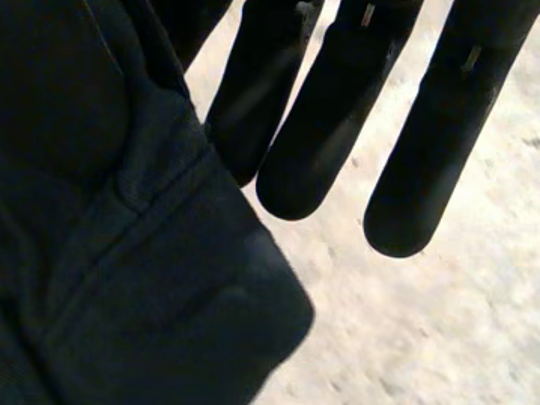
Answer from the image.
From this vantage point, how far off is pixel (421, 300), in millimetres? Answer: 613 millimetres from the camera.
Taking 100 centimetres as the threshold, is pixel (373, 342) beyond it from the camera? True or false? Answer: false
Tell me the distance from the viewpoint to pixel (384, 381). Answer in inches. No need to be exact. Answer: It's about 22 inches away.
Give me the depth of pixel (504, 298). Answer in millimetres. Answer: The depth is 625 millimetres.
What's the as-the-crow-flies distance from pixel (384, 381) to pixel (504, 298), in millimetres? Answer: I'd say 166 millimetres.
